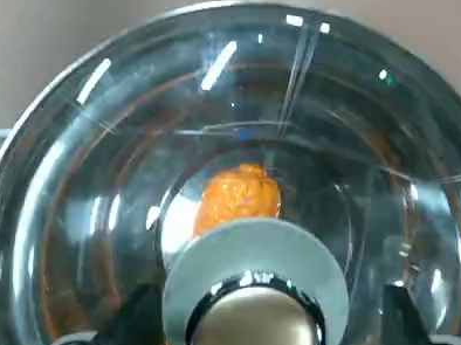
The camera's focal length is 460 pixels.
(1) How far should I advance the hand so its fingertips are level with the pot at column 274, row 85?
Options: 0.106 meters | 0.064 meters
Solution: 0.064 meters
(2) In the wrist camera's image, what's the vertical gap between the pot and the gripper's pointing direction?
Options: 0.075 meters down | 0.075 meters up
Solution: 0.075 meters up
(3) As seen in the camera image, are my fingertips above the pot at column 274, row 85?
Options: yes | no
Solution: no
